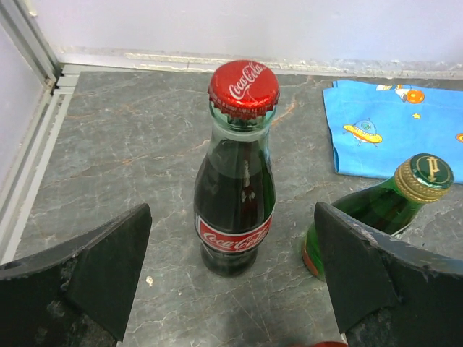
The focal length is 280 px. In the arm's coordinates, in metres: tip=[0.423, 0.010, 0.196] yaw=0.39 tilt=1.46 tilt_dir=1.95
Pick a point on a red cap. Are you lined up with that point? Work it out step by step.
Red cap: at (243, 90)
Spot straight below the gripper: (230, 228)
Offset right in the picture ≈ 0.003 m
Offset up in the picture ≈ 0.016 m
Picture right, in the arm's axes = (cos(yaw), sin(yaw)) = (cos(0.39), sin(0.39)) = (0.925, 0.380)
Picture up, in the arm's axes = (-sin(yaw), cos(yaw)) = (-0.380, 0.925)
Move = offset right × picture right + offset up × picture up = 0.003 × (0.925, 0.380) + 0.016 × (-0.380, 0.925) = (-0.003, 0.016) m
New position = tip + move = (0.423, 0.010) + (-0.003, 0.016) = (0.420, 0.026) m
Distance to move = √((-0.003)² + 0.016²) = 0.016 m
Lined up (within 0.02 m)? 0.016 < 0.02, so yes
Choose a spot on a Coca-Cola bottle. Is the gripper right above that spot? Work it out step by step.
Coca-Cola bottle: at (234, 184)
Spot straight below the gripper: (230, 228)
Offset right in the picture ≈ 0.002 m
Offset up in the picture ≈ 0.009 m
Picture right, in the arm's axes = (cos(yaw), sin(yaw)) = (cos(0.39), sin(0.39)) = (0.925, 0.380)
Picture up, in the arm's axes = (-sin(yaw), cos(yaw)) = (-0.380, 0.925)
Move = offset right × picture right + offset up × picture up = 0.002 × (0.925, 0.380) + 0.009 × (-0.380, 0.925) = (-0.002, 0.009) m
New position = tip + move = (0.423, 0.010) + (-0.002, 0.009) = (0.421, 0.019) m
Distance to move = √((-0.002)² + 0.009²) = 0.009 m
Lined up (within 0.02 m)? 0.009 < 0.02, so yes
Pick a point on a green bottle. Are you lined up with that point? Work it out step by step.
Green bottle: at (388, 205)
Spot straight below the gripper: (230, 228)
Offset right in the picture ≈ 0.106 m
Offset up in the picture ≈ 0.018 m
Picture right, in the arm's axes = (cos(yaw), sin(yaw)) = (cos(0.39), sin(0.39)) = (0.925, 0.380)
Picture up, in the arm's axes = (-sin(yaw), cos(yaw)) = (-0.380, 0.925)
Move = offset right × picture right + offset up × picture up = 0.106 × (0.925, 0.380) + 0.018 × (-0.380, 0.925) = (0.091, 0.057) m
New position = tip + move = (0.423, 0.010) + (0.091, 0.057) = (0.514, 0.067) m
Distance to move = √(0.091² + 0.057²) = 0.107 m
Lined up (within 0.02 m)? 0.107 ≥ 0.02, so no
